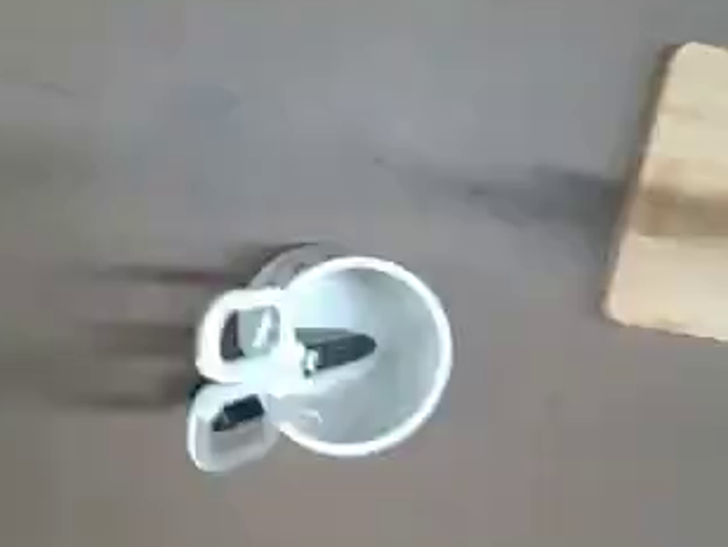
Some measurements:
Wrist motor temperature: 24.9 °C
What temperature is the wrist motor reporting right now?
The wrist motor is reporting 24.9 °C.

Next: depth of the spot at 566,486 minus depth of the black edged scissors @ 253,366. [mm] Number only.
179

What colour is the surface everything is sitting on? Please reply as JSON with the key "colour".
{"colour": "grey"}

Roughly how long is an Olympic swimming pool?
50 metres

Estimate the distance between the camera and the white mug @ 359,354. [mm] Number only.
491

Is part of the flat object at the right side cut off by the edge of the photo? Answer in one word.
Yes

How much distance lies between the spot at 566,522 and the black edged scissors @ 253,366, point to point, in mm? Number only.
280

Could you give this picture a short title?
Scissors resting in a cup

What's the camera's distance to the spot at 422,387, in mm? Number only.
443

